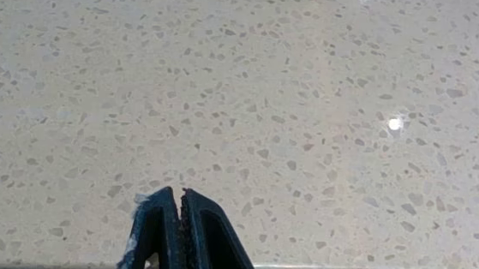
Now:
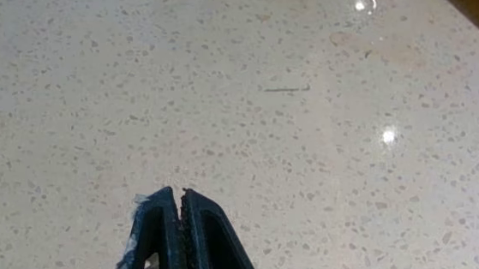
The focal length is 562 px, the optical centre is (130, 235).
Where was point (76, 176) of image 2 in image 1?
[57, 60]
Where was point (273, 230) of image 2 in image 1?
[315, 121]
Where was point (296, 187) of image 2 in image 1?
[343, 72]
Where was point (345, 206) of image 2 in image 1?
[408, 95]
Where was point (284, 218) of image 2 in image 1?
[328, 107]
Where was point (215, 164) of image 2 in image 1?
[237, 45]
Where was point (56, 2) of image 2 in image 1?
out of view
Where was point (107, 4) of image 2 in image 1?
out of view
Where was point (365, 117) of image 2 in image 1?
out of view
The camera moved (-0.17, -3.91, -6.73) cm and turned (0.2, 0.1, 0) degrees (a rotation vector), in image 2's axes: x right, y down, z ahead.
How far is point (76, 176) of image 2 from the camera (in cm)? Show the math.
Same point in image 1: (57, 60)
Lens distortion: small
With the camera's turn undone = (57, 60) rotated by (-0.2, -0.1, 0) degrees = (56, 62)
Disparity in y = 62 − 176 = -114 px
Pixels from centre = 62 − 235 = -173 px
Depth = (focal length × move down − pixels from centre × move ahead) / disparity = (562 × (-3.91) − (-173) × (-6.73)) / (-114) = (-2197.42 − 1164.29) / (-114) = -3361.71 / (-114) = 29.5 cm
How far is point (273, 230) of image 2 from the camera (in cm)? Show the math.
Same point in image 1: (315, 121)
Lens distortion: small
With the camera's turn undone = (315, 121) rotated by (-0.2, -0.1, 0) degrees = (314, 123)
Disparity in y = 123 − 230 = -107 px
Pixels from centre = 123 − 235 = -112 px
Depth = (focal length × move down − pixels from centre × move ahead) / disparity = (562 × (-3.91) − (-112) × (-6.73)) / (-107) = (-2197.42 − 753.76) / (-107) = -2951.18 / (-107) = 27.6 cm
